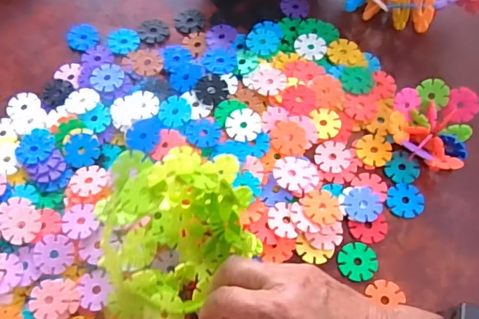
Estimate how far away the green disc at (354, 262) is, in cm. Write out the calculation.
Edge pixels: (336, 262), (378, 262)
True size ≈ 3.5 cm
Size in pixels = 378 - 336 = 42 px
Focal length ≈ 480 px
Depth = focal length · true size / size in pixels = 480 · 3.5 / 42 = 40.0 cm
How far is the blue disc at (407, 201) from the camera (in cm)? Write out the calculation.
Edge pixels: (385, 201), (424, 201)
True size ≈ 3.4 cm
Size in pixels = 424 - 385 = 39 px
Depth = focal length · true size / size in pixels = 480 · 3.4 / 39 = 41.8 cm
